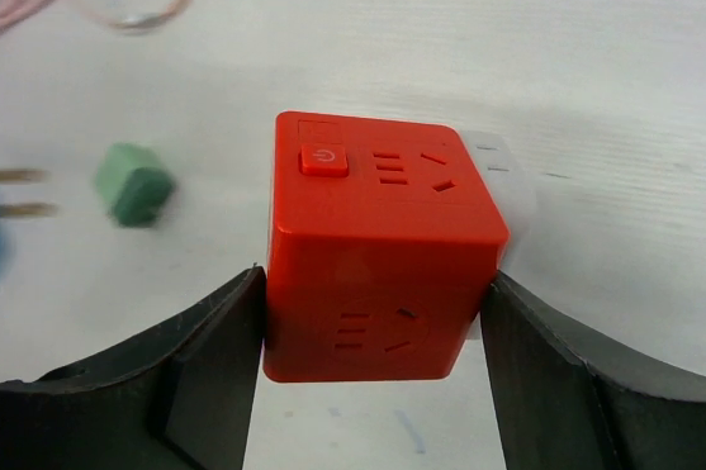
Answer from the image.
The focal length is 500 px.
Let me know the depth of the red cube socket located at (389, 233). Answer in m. 0.115 meters
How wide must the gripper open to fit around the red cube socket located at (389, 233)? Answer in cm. 5.5 centimeters
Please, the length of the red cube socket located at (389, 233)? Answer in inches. 3.1 inches
